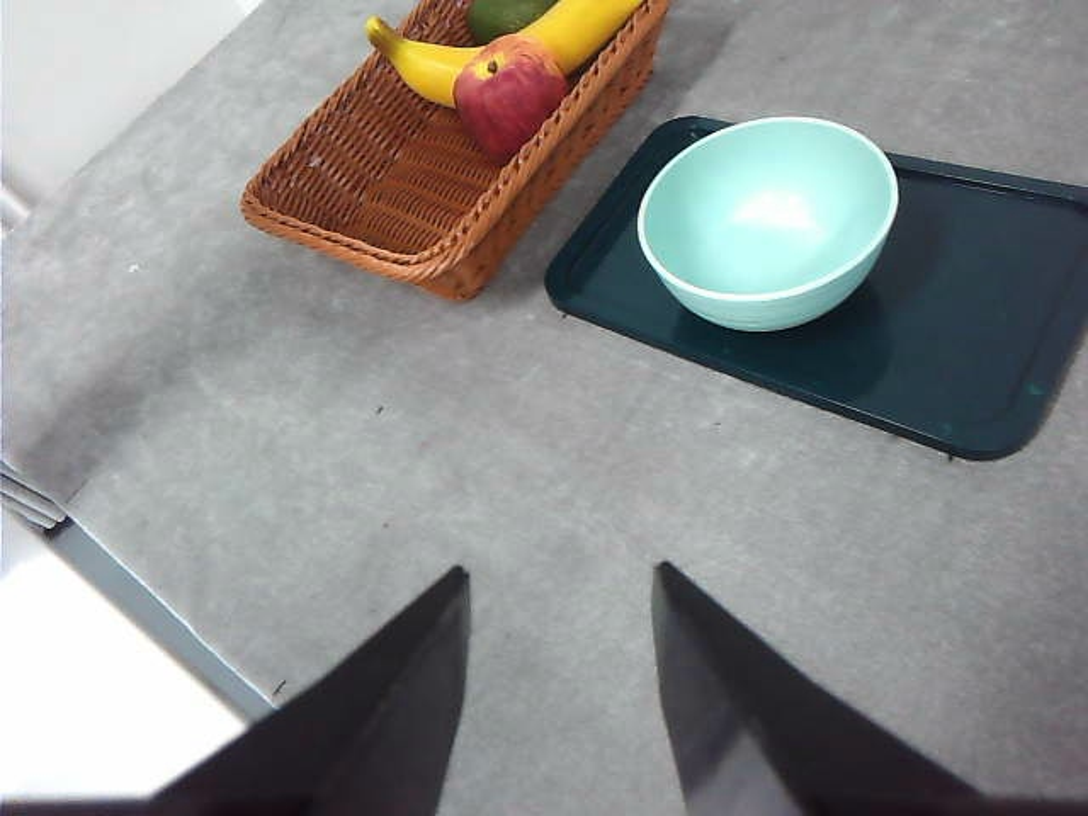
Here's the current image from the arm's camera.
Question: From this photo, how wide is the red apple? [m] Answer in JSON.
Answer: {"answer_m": 0.067}

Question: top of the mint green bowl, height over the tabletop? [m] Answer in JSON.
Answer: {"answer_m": 0.062}

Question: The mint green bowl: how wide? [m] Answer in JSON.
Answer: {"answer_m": 0.120}

